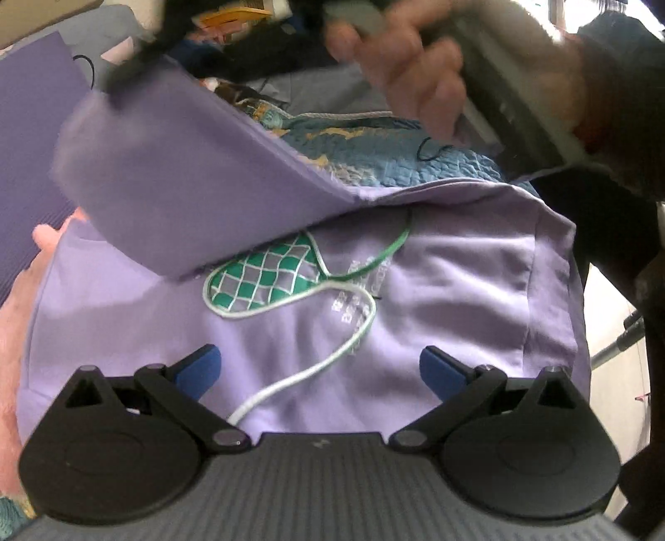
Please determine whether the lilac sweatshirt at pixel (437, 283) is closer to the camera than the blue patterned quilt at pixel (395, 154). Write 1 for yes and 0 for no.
1
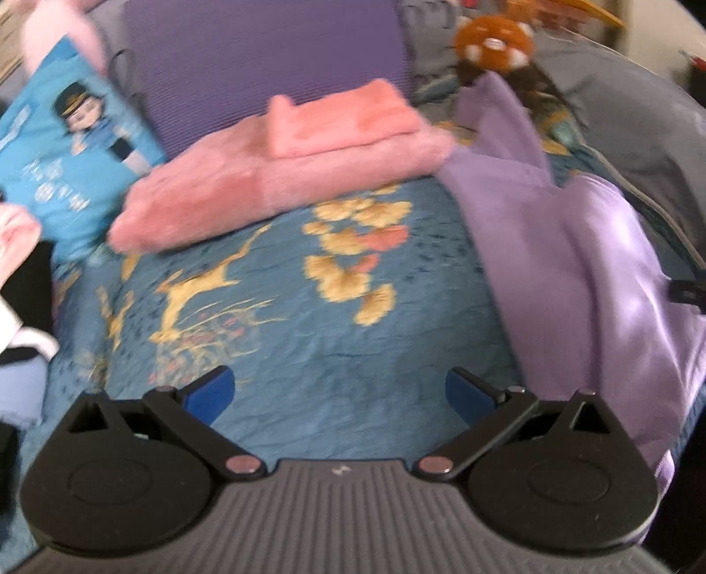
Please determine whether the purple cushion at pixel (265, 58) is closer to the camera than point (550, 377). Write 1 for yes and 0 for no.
0
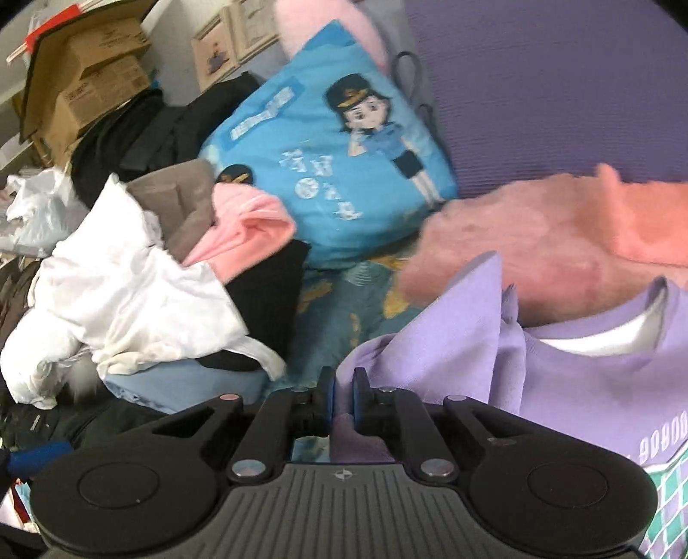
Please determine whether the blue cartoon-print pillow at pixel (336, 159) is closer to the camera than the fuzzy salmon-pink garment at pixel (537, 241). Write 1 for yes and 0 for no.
0
